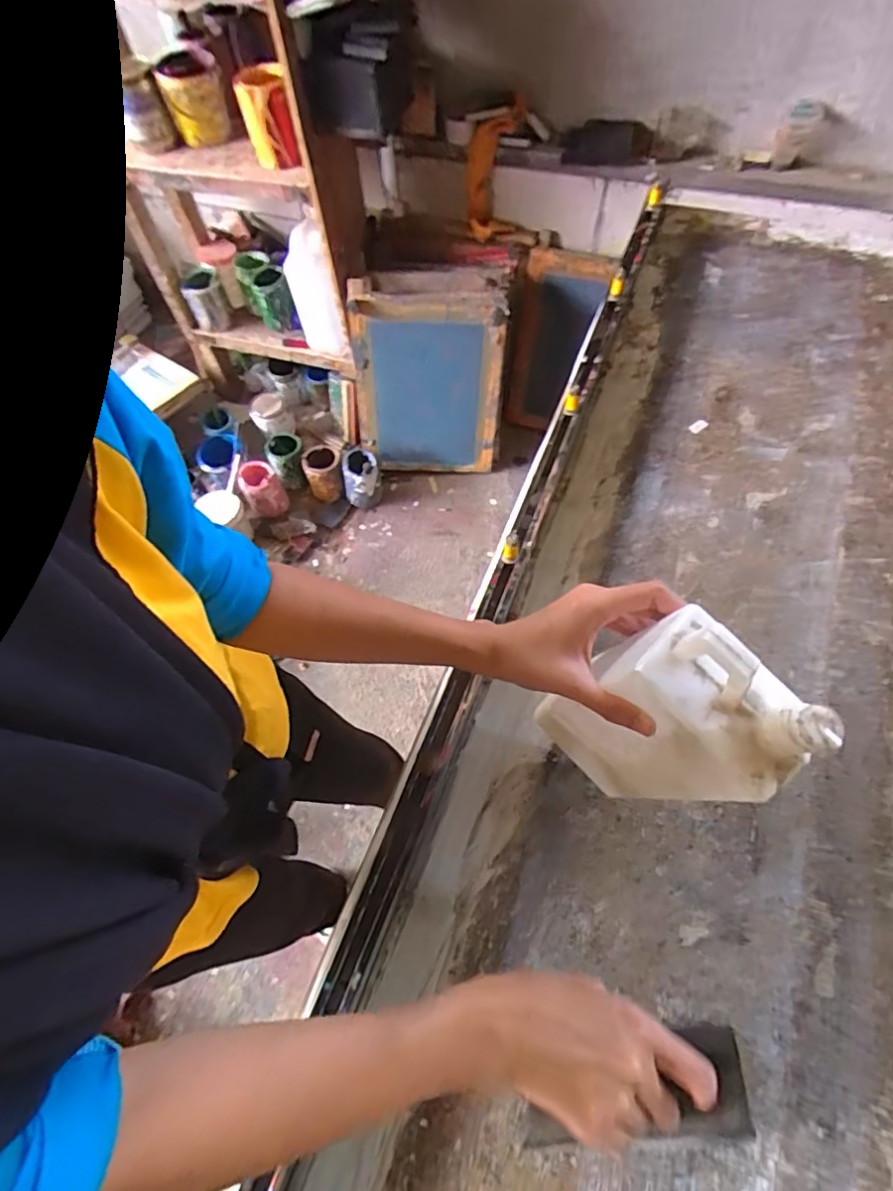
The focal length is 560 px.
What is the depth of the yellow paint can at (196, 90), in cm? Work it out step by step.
Edge pixels: (177, 49), (217, 146)
Actual span ~ 22.8 cm
Apparent span = sqrt((217 - 177)**2 + (146 - 49)**2) = 105 px
Depth = focal length * actual span / apparent span = 560 * 22.8 / 105 = 121.6 cm
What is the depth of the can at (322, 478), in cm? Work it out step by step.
Edge pixels: (318, 444), (325, 504)
Actual span ~ 16.7 cm
Apparent span = sqrt((325 - 318)**2 + (504 - 444)**2) = 60 px
Depth = focal length * actual span / apparent span = 560 * 16.7 / 60 = 155.9 cm
